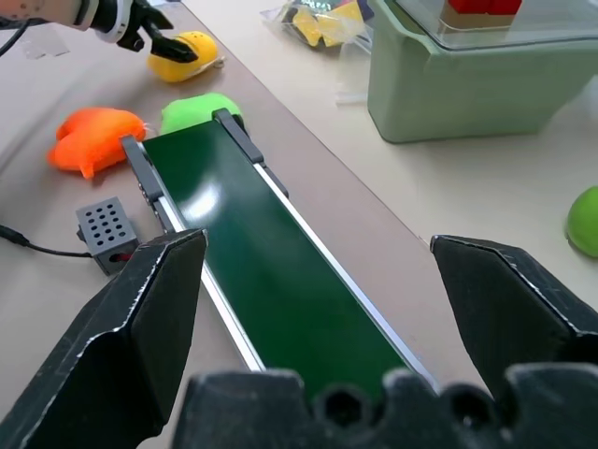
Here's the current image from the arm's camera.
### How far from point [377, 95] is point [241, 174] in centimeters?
22.8 cm

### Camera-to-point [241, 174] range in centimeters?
33.7 cm

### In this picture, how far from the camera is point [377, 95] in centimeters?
46.4 cm

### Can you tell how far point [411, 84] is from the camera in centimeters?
38.7 cm

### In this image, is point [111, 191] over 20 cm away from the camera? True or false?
True

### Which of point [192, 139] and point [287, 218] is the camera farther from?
Point [192, 139]

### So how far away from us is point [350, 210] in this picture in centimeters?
39.5 cm

